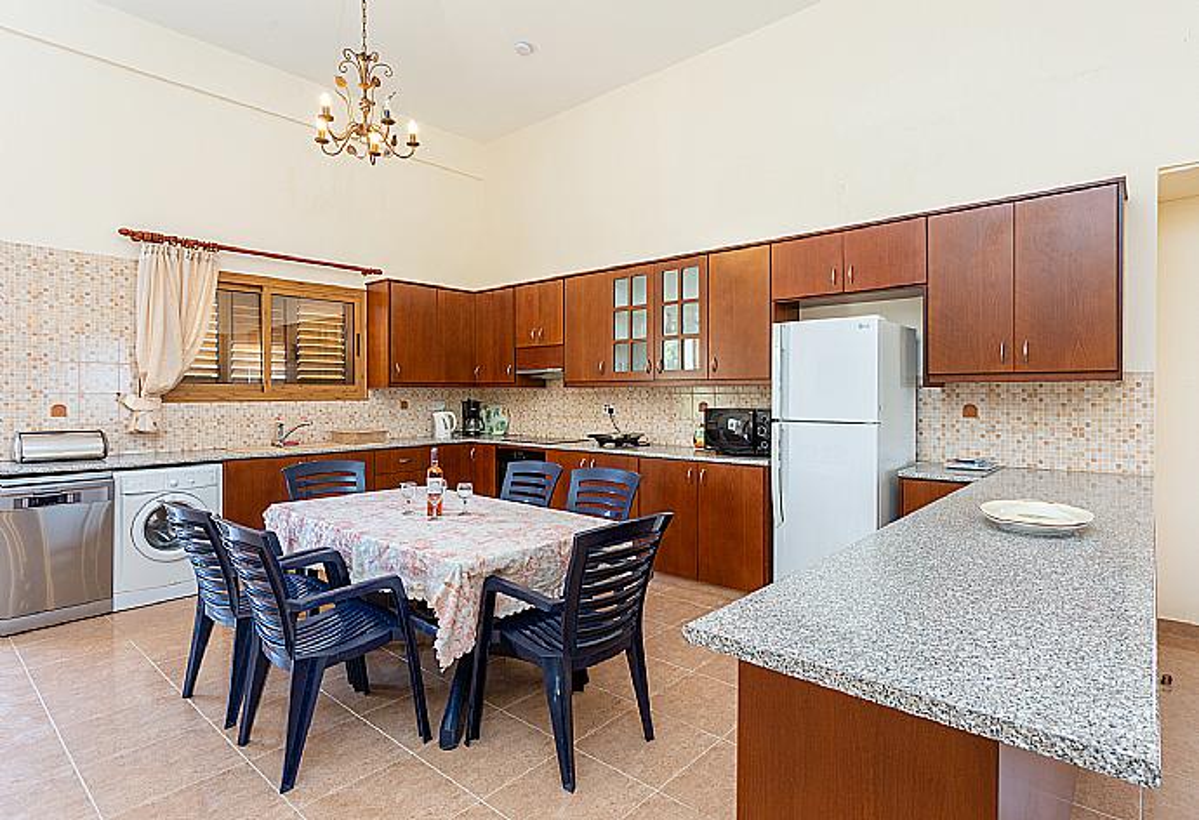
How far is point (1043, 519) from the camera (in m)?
2.062
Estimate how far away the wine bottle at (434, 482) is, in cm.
302.0
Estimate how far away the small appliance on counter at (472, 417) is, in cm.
659.4
